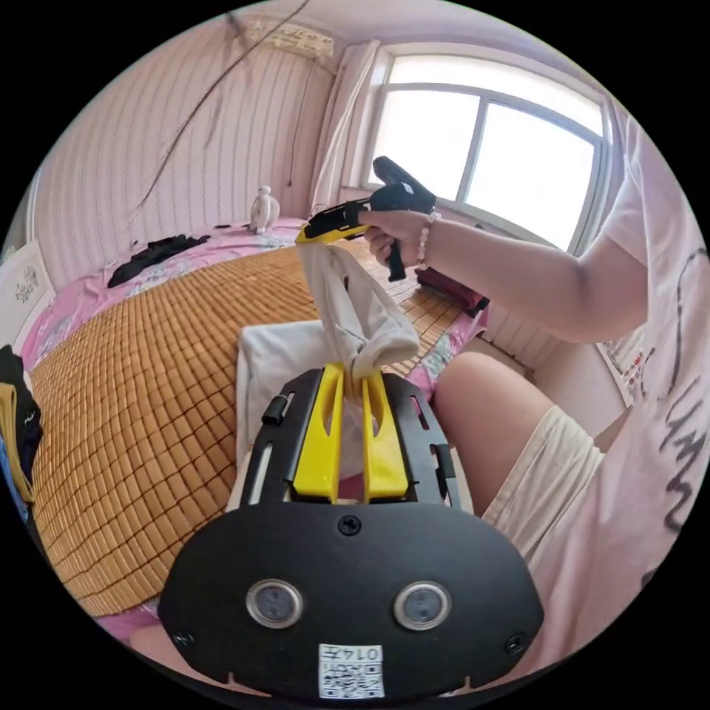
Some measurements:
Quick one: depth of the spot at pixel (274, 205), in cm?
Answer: 110.5
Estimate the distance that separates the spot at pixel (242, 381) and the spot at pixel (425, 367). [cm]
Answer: 39.1
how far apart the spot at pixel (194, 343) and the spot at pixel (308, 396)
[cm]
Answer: 46.3
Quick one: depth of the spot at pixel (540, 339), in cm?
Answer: 144.7
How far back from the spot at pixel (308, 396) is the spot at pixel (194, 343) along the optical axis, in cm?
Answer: 29.7
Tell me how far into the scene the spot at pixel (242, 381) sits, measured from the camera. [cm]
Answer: 34.4
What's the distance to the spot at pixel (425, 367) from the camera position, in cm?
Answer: 47.5
